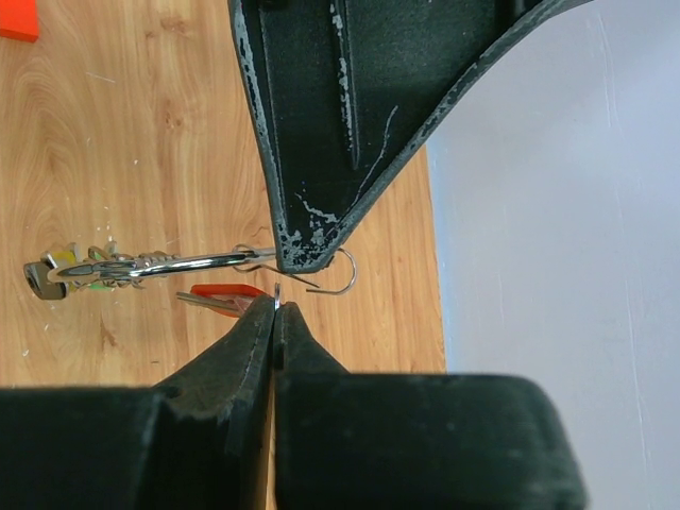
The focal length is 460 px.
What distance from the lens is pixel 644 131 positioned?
0.556 metres

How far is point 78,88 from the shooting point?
33.3 cm

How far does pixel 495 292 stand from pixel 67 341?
0.546 m

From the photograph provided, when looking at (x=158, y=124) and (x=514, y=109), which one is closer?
(x=158, y=124)

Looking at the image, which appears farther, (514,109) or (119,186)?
(514,109)

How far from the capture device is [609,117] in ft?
1.894

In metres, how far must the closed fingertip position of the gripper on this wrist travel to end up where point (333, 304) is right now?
0.386

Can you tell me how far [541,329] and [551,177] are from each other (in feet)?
0.655

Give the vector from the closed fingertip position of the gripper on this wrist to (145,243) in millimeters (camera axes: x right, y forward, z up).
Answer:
(-142, 217, 26)

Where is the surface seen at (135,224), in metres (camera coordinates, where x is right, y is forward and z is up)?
(-0.169, 0.360, 0.025)

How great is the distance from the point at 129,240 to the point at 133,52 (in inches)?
6.36

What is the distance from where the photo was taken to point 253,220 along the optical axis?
0.453 metres

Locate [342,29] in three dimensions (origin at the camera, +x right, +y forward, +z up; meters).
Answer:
(0.000, 0.108, 0.054)

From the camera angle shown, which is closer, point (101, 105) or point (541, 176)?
point (101, 105)

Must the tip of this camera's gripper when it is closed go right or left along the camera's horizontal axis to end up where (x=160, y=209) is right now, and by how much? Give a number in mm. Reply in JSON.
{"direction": "left", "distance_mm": 133}

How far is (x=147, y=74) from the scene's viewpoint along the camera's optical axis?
1.240ft

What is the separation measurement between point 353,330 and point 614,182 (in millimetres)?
359

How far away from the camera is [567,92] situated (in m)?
0.605

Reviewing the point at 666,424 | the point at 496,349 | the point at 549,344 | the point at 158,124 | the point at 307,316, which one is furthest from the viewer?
the point at 496,349

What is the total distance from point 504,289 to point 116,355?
1.686 ft

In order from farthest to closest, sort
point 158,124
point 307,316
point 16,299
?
point 307,316
point 158,124
point 16,299

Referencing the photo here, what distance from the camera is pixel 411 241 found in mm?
664

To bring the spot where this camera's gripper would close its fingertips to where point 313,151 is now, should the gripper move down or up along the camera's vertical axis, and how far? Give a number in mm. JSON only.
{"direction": "up", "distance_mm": 44}

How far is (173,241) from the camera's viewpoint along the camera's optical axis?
38.5 centimetres

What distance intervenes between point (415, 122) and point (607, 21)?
604 millimetres

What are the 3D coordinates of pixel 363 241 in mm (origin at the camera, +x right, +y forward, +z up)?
(28, 584, 17)

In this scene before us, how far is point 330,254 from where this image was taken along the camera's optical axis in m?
0.129
